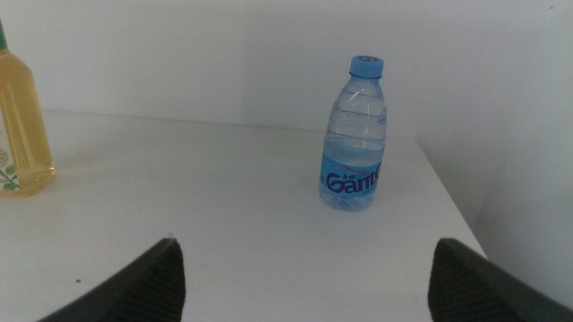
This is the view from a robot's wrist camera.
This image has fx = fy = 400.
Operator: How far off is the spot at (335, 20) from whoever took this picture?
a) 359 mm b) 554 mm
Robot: b
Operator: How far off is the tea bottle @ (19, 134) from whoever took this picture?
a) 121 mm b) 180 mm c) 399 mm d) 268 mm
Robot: c
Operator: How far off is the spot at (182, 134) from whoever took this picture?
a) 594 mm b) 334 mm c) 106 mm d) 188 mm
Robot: a
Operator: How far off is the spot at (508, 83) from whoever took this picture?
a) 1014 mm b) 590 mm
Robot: b
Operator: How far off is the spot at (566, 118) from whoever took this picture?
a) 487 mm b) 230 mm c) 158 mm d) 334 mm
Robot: a
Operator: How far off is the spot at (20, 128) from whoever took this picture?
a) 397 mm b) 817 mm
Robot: a
